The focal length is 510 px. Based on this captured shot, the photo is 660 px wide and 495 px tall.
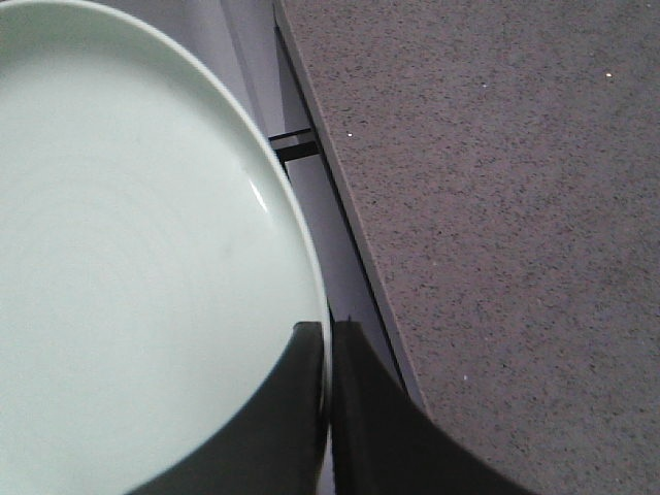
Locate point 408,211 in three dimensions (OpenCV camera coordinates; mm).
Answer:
(62, -14, 400)

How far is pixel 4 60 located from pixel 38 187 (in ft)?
0.130

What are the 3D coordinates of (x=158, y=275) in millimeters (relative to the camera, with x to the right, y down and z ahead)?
(-50, 13, 147)

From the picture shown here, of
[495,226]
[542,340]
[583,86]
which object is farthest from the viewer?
[583,86]

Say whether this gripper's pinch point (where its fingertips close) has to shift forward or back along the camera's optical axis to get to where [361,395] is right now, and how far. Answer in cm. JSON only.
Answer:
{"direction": "back", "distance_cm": 4.5}

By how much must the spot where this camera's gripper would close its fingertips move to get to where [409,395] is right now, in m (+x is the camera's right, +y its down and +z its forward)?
(0.057, 0.089, 0.245)

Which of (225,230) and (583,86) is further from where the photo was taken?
(583,86)

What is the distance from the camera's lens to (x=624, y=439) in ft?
1.100

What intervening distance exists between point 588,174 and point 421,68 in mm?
167

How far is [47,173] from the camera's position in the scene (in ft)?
0.499

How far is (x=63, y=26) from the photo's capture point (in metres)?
0.148

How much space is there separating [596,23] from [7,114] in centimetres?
50.4

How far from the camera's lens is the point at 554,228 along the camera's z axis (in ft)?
1.295

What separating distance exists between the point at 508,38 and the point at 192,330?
0.437 m

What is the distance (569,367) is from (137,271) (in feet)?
1.027

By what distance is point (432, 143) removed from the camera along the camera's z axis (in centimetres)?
42.4

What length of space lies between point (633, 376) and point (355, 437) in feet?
1.173

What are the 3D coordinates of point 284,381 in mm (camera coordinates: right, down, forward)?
(-8, 26, 87)

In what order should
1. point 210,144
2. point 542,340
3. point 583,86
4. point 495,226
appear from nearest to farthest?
point 210,144
point 542,340
point 495,226
point 583,86

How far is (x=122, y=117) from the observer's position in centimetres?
14.7

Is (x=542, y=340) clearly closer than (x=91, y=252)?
No

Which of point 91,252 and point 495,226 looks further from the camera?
point 495,226

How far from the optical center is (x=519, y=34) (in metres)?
0.473

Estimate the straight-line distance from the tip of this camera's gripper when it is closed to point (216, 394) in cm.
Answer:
4.0

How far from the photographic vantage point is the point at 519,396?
0.345 metres

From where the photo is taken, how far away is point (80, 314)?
15.1 cm

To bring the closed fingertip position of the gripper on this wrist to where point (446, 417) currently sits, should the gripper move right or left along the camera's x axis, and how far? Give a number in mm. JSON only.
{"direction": "right", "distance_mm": 78}
